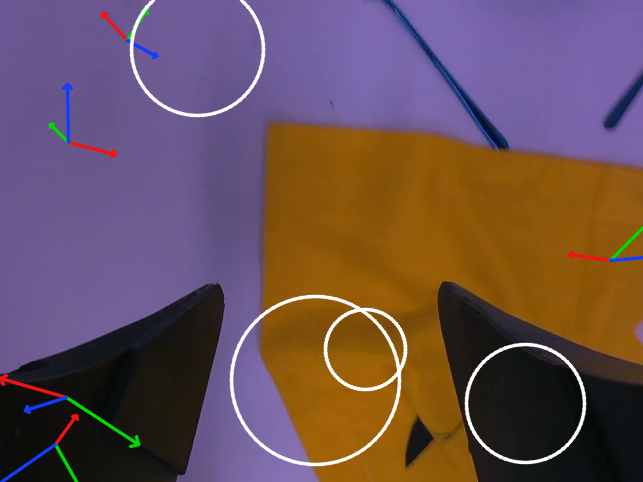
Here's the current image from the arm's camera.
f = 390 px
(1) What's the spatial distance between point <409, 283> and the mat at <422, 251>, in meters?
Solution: 0.03
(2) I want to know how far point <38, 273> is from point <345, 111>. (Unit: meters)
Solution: 0.26
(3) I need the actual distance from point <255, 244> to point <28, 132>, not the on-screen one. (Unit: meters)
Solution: 0.18
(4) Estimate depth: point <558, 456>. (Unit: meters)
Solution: 0.07
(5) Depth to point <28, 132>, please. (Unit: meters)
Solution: 0.28
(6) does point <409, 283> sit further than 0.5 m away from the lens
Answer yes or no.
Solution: No.
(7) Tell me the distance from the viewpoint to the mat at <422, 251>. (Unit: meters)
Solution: 0.32
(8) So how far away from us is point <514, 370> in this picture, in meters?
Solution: 0.09
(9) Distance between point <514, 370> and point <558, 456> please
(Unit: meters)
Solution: 0.02
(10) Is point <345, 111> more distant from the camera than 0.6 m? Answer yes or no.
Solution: No.
